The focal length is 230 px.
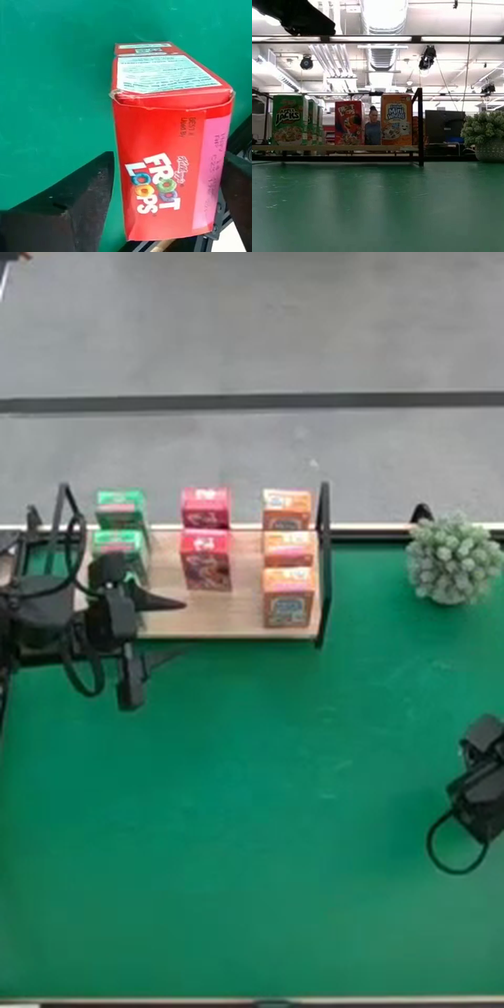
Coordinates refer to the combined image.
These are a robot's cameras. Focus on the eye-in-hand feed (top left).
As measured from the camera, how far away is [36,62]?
0.186 metres

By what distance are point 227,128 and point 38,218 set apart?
64mm

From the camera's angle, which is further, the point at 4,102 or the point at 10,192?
the point at 10,192

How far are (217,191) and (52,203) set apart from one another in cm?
6.2

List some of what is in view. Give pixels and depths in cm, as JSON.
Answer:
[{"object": "red box", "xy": [169, 136], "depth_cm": 7.8}]

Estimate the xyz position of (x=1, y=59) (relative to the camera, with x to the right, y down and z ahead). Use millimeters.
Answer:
(-96, -51, 186)

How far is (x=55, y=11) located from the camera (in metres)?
0.170

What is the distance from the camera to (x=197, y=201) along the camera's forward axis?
90mm

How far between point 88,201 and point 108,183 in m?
0.022

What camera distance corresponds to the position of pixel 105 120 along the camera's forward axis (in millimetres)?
204

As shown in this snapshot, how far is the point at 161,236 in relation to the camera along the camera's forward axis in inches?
3.80

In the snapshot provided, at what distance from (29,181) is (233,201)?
0.664ft

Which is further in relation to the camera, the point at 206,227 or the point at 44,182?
the point at 44,182

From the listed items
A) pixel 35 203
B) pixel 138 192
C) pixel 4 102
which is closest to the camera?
pixel 35 203

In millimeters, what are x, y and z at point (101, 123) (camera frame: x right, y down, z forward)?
(-21, -2, 205)

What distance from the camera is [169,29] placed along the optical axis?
17.0 cm

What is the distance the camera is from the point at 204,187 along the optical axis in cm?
8.7

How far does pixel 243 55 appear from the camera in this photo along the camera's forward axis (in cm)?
17.3
